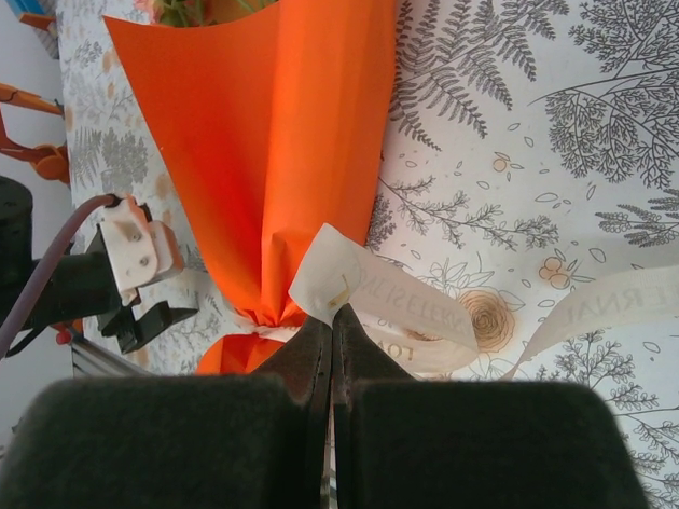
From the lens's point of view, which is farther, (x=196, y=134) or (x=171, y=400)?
(x=196, y=134)

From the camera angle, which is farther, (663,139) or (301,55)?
(301,55)

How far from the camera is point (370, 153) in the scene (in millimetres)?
269

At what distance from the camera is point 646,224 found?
0.198 m

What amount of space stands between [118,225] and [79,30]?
1.571ft

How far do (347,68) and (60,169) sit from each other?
2.408ft

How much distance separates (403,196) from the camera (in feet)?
0.933

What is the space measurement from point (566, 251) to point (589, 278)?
1.7cm

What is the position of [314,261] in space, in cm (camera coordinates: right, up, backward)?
(-0.8, -0.2, -13.6)

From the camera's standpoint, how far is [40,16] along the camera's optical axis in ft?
2.369

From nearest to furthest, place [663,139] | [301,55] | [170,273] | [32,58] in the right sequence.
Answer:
[663,139] < [301,55] < [170,273] < [32,58]

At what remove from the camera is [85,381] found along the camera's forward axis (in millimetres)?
35

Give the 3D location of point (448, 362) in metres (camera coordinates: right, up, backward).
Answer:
(0.068, -0.067, -0.262)

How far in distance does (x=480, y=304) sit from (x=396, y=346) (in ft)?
0.187

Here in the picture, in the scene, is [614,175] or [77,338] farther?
[77,338]

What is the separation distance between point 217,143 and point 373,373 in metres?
0.262

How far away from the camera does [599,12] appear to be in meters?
0.202

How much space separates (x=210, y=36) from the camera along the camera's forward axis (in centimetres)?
29.5

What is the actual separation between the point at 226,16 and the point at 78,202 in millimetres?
478

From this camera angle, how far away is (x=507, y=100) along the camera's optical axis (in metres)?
0.234

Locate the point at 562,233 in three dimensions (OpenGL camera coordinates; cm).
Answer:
(11.8, 1.1, -22.3)

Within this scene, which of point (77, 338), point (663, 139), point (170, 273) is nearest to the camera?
point (663, 139)

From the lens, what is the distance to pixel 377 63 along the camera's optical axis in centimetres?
24.5
